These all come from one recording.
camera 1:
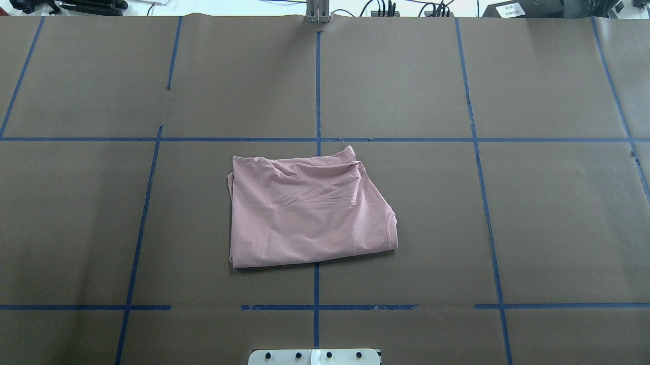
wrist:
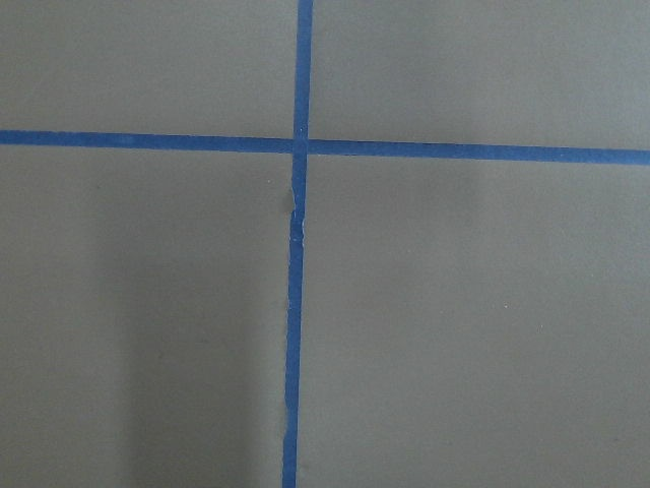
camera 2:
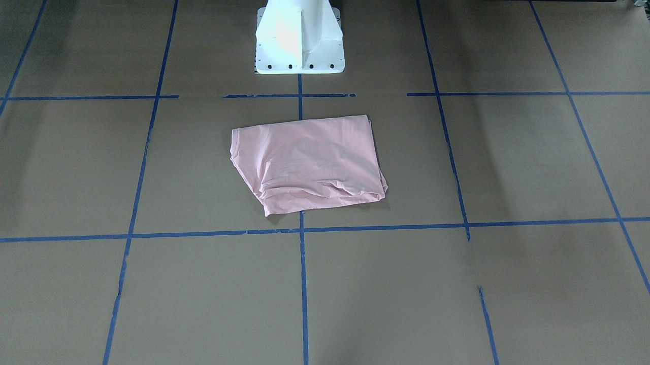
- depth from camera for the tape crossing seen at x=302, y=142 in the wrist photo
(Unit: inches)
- about 12.9 inches
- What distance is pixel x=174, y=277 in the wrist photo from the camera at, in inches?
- about 13.1 inches
